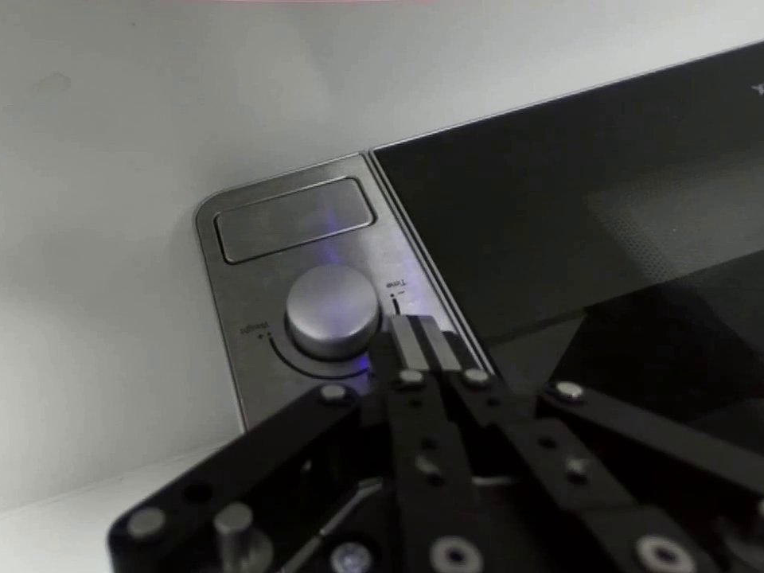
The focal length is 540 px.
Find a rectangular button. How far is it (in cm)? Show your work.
Position in the image: (294, 221)
Opposite edges: (219, 240), (366, 198)
Apparent size = √((366 - 219)² + (240 - 198)²) = 153 px
Real size ≈ 5.9 cm
Distance = focal length × real size / apparent size = 540 × 5.9 / 153 = 20.8 cm
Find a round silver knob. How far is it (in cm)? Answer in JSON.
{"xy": [333, 310], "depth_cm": 17.4}
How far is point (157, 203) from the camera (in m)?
0.234
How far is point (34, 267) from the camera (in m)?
0.243
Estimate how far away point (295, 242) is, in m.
0.205
